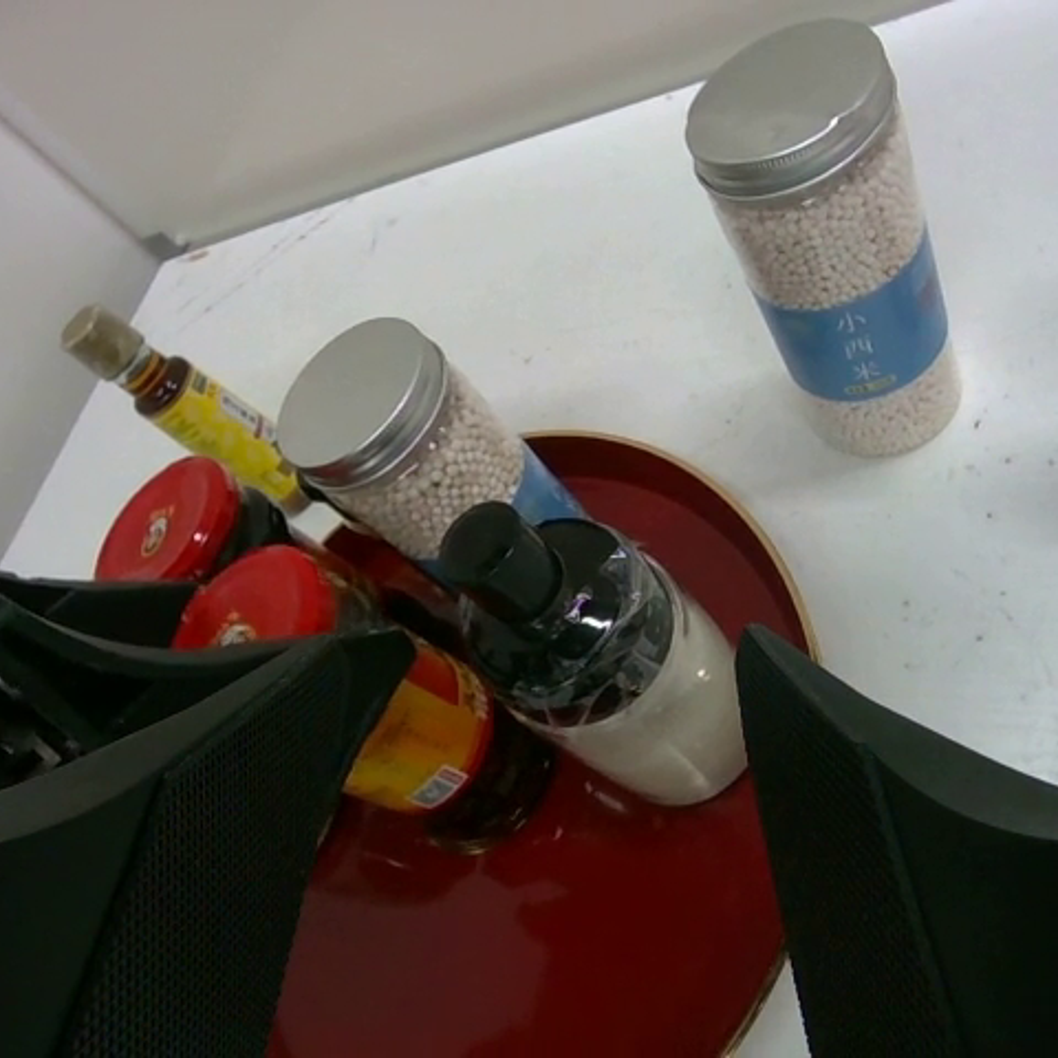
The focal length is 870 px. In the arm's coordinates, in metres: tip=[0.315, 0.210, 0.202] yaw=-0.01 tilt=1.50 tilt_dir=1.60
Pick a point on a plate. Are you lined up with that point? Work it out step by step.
Plate: pixel (587, 926)
Going straight down, the gripper lands at: (828, 877)
Offset right in the image ≈ -0.087 m
Offset up in the image ≈ -0.006 m
Image right, in the arm's axes = (cos(yaw), sin(yaw)) = (cos(-0.01), sin(-0.01)) = (1.000, -0.010)
Image up, in the arm's axes = (-sin(yaw), cos(yaw)) = (0.010, 1.000)
Move = offset right * image right + offset up * image up = -0.087 * (1.000, -0.010) + (-0.006) * (0.010, 1.000) = (-0.087, -0.005) m
Target = tip + move = (0.315, 0.210) + (-0.087, -0.005) = (0.228, 0.205) m
Length of the move = sqrt((-0.087)^2 + (-0.005)^2) = 0.087 m
Lined up (within 0.02 m)? 0.087 >= 0.02, so no
